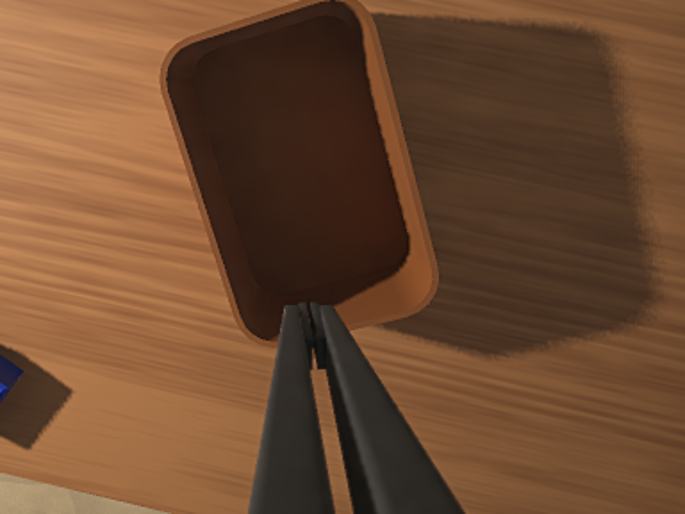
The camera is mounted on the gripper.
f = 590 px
How far is point (359, 232) from where the picture was taken? 28.5 centimetres.
Camera-to-bin at (300, 166) range? 27.4 centimetres.
Estimate the camera's range to point (191, 79). 25.7 centimetres.
Let me know the depth of point (345, 238). 28.6 centimetres.
Need to know if point (443, 427) is further from the camera than point (61, 40). Yes.
Check: point (179, 464) nearer than 23 centimetres to camera? No.
Say how far point (359, 232) is from the bin at (300, 166). 4.2 centimetres.
